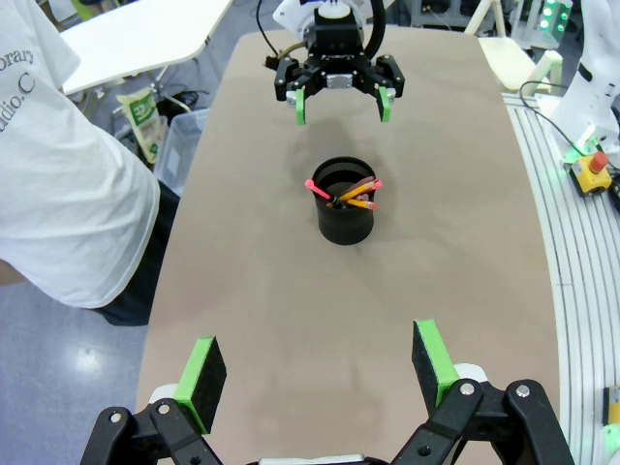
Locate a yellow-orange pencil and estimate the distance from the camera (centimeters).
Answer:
(360, 190), 41.6 centimeters

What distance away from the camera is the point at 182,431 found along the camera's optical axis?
0.089 metres

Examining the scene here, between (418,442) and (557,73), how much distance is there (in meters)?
1.120

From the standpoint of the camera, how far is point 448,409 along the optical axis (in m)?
0.085

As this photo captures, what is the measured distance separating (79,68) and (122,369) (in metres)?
1.291

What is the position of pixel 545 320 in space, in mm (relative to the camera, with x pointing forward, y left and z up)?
(418, -335, -115)

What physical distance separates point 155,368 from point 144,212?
32.9cm

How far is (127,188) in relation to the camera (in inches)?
23.58

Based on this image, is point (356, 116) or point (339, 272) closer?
point (339, 272)

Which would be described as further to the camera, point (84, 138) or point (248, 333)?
point (84, 138)

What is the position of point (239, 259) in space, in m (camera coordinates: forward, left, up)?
(0.518, 0.108, -0.028)

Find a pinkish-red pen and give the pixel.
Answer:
(314,188)

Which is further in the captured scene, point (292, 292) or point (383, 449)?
point (292, 292)

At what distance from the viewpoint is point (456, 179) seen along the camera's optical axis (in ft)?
1.755

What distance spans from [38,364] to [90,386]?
45.1cm

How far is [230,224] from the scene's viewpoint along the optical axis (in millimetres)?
546

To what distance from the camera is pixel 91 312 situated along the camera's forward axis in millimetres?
1552

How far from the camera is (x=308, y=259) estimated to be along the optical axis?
0.506m

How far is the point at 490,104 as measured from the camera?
1.973 ft
